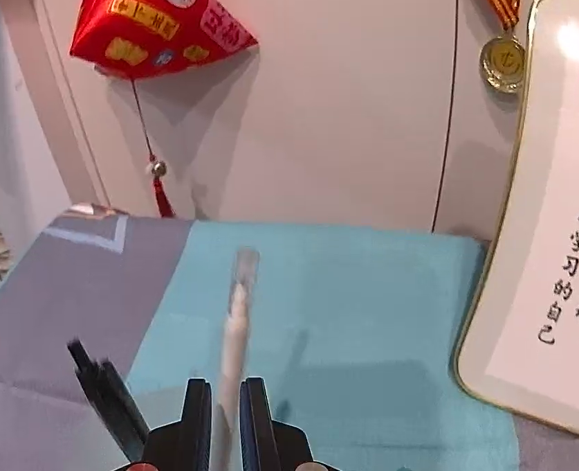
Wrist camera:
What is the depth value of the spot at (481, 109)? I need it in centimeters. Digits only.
46.0
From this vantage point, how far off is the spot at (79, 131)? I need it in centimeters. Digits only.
58.6
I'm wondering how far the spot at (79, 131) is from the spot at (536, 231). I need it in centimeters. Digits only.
61.3
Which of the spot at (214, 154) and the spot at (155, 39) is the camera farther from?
spot at (214, 154)
